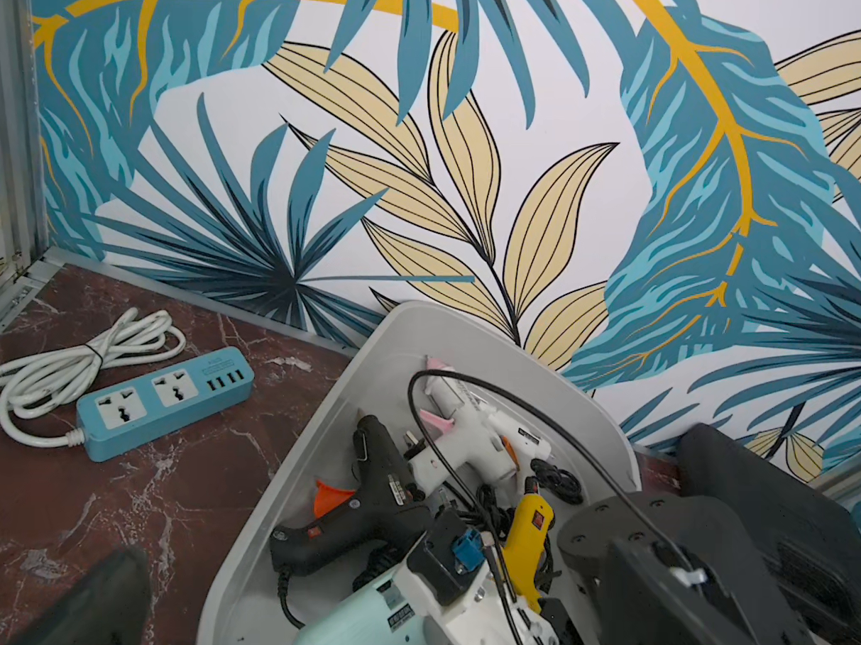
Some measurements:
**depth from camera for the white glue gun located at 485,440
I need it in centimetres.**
54.2 centimetres

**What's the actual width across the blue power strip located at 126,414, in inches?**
2.2 inches

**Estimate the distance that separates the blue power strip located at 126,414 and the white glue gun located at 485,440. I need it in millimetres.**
371 millimetres

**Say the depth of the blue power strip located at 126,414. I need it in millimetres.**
429 millimetres

